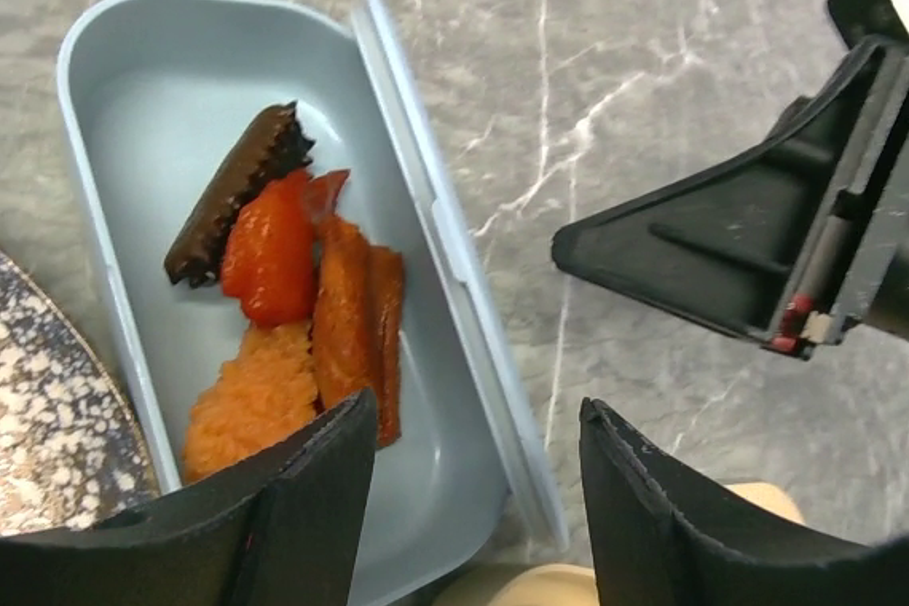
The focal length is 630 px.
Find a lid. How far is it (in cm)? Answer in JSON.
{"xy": [480, 330], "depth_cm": 16.8}
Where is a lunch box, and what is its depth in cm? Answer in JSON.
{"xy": [165, 69], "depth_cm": 20.3}
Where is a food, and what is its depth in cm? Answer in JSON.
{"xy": [271, 149], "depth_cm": 19.8}
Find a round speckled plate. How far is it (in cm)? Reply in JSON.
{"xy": [74, 466], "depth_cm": 16.5}
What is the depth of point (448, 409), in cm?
23.2
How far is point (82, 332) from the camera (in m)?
0.166
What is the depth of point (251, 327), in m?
0.193
